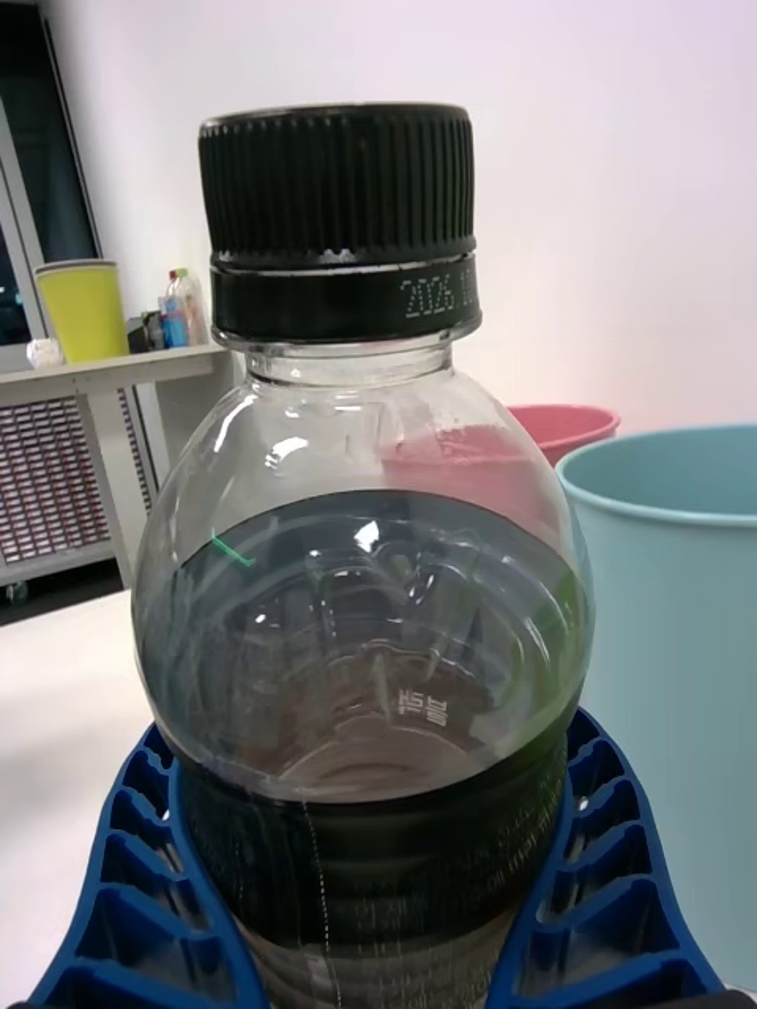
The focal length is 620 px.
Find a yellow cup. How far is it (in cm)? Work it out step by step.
Pixel: (85, 309)
Edge pixels: (49, 315), (121, 304)
Apparent span = √((121 − 49)² + (315 − 304)²) = 73 px
True span ≈ 17.8 cm
Depth = focal length × true span / apparent span = 620 × 17.8 / 73 = 151.2 cm
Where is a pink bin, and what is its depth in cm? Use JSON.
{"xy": [548, 429], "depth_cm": 48.3}
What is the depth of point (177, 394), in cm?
215.2
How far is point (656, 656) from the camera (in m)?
0.243
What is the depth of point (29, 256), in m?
3.126
